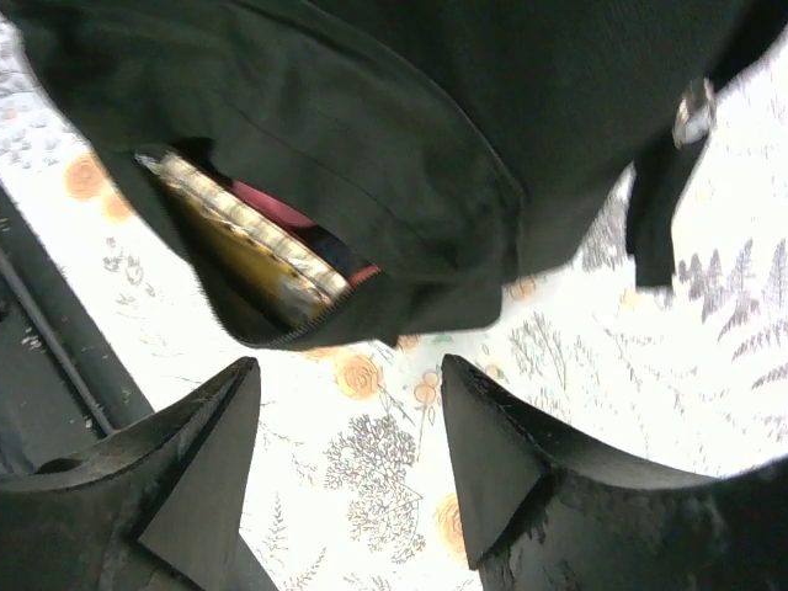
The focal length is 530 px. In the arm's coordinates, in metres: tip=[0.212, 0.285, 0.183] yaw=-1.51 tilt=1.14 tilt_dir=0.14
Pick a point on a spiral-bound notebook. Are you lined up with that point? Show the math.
Spiral-bound notebook: pixel (294, 282)
Going straight down, the gripper lands at: (404, 407)
Gap right in the picture ≈ -0.037 m
Gap up in the picture ≈ 0.047 m
Picture right, in the arm's axes = (cos(yaw), sin(yaw)) = (cos(-1.51), sin(-1.51)) = (0.061, -0.998)
Picture up, in the arm's axes = (-sin(yaw), cos(yaw)) = (0.998, 0.061)
Move = gap right * picture right + gap up * picture up = -0.037 * (0.061, -0.998) + 0.047 * (0.998, 0.061) = (0.045, 0.040) m
Goal = tip + move = (0.212, 0.285) + (0.045, 0.040) = (0.257, 0.325) m
Distance to move = sqrt(0.045^2 + 0.040^2) = 0.060 m
Lined up (within 0.02 m)? 0.060 >= 0.02, so no
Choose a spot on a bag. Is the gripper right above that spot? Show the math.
Bag: pixel (443, 122)
Going straight down, the gripper lands at: (404, 407)
Gap right in the picture ≈ 0.030 m
Gap up in the picture ≈ 0.079 m
Picture right, in the arm's axes = (cos(yaw), sin(yaw)) = (cos(-1.51), sin(-1.51)) = (0.061, -0.998)
Picture up, in the arm's axes = (-sin(yaw), cos(yaw)) = (0.998, 0.061)
Move = gap right * picture right + gap up * picture up = 0.030 * (0.061, -0.998) + 0.079 * (0.998, 0.061) = (0.081, -0.025) m
Goal = tip + move = (0.212, 0.285) + (0.081, -0.025) = (0.293, 0.260) m
Distance to move = sqrt(0.081^2 + (-0.025)^2) = 0.085 m
Lined up (within 0.02 m)? 0.085 >= 0.02, so no
